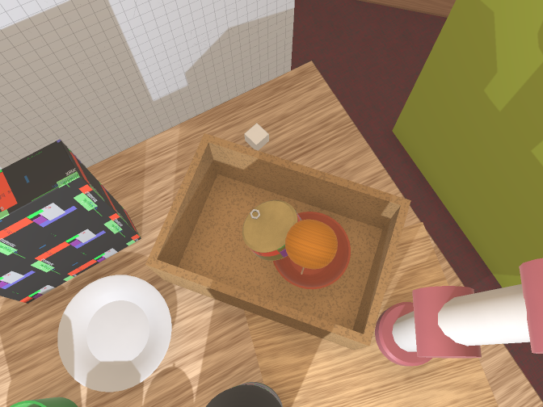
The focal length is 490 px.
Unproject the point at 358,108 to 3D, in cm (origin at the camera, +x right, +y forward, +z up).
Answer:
(27.0, 152.7, 29.5)

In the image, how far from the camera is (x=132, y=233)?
28.83 inches

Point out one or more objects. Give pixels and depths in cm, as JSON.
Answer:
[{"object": "can", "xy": [269, 229], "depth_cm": 68.8}, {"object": "box", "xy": [22, 228], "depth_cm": 54.7}, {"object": "cube", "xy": [256, 136], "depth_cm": 79.3}, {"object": "plate", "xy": [114, 333], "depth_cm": 71.8}]

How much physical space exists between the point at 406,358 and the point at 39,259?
506 millimetres

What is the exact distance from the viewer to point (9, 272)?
24.37 inches

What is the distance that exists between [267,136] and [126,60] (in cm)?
24.8

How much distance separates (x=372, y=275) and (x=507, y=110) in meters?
0.52

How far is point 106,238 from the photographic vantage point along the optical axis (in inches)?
27.34

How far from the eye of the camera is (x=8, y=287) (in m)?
0.65

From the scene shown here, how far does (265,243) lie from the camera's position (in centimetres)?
67.8

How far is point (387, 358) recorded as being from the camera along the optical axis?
700mm

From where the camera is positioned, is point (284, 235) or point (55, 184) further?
point (284, 235)

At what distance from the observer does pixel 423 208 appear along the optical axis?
142.0 cm

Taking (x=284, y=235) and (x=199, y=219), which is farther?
(x=199, y=219)

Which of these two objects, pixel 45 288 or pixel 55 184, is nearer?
pixel 55 184

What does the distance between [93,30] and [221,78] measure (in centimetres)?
29.9

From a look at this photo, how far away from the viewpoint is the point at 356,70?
1.57 m

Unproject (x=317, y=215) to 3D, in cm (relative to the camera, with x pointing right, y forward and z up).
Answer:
(6.9, 73.6, -1.8)
